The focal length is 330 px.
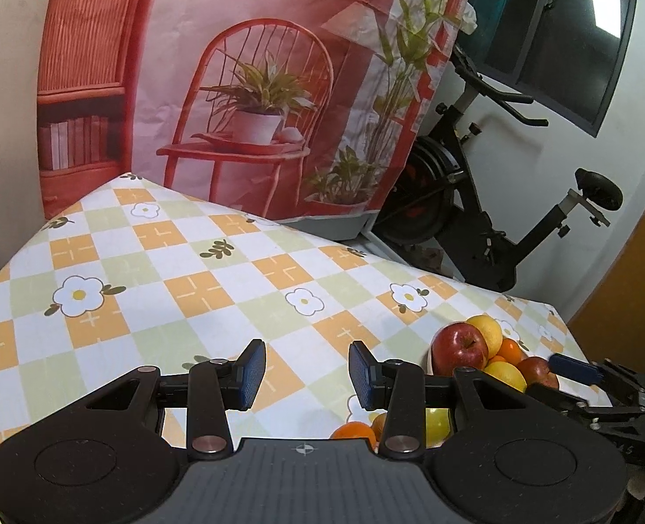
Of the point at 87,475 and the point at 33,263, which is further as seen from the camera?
the point at 33,263

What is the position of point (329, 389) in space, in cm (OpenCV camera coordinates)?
(0.7, 11.1, 27.2)

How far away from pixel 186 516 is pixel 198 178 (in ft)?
2.67

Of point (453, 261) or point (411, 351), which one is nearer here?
point (411, 351)

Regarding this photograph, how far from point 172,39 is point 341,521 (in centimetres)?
72.3

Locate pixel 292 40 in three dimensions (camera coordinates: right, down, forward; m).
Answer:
(-0.065, -0.534, 0.656)

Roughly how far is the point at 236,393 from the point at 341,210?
1.16m

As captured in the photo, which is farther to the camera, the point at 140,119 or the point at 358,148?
the point at 358,148

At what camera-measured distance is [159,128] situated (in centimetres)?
60.3

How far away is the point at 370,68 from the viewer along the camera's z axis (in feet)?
2.83

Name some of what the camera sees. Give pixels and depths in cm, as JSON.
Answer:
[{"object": "exercise bike", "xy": [488, 219], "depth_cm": 103.8}]

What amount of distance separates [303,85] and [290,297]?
25.64 inches

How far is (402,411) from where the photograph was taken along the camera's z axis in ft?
0.24

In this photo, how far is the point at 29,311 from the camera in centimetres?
20.5

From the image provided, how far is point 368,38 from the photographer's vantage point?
2.557 feet

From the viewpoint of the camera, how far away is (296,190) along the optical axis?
39.68 inches

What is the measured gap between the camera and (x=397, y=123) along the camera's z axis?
110.2 centimetres

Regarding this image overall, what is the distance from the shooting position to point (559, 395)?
17.7cm
